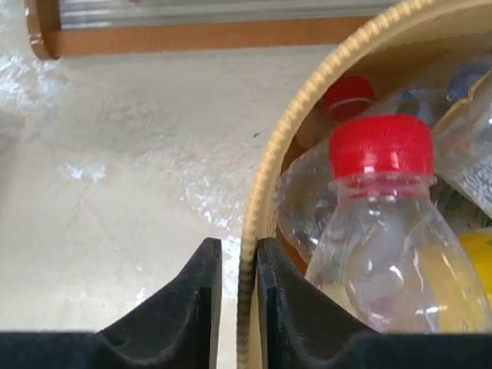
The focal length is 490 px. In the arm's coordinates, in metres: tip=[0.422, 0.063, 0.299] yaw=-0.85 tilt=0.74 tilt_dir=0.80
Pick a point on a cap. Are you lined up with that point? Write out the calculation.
Cap: pixel (383, 143)
Spot straight below the gripper: (263, 161)
Error right in the image ≈ 0.043 m
Error up in the image ≈ 0.031 m
Image right, in the arm's axes = (cos(yaw), sin(yaw)) = (cos(-0.85), sin(-0.85)) = (0.660, -0.751)
Image up, in the arm's axes = (-sin(yaw), cos(yaw)) = (0.751, 0.660)
Move = error right × image right + error up × image up = 0.043 × (0.660, -0.751) + 0.031 × (0.751, 0.660) = (0.052, -0.012) m
Target = tip + move = (0.422, 0.063) + (0.052, -0.012) = (0.474, 0.051) m
Length of the move = √(0.052² + (-0.012)²) = 0.053 m
Lined up (within 0.02 m)? 0.053 ≥ 0.02, so no
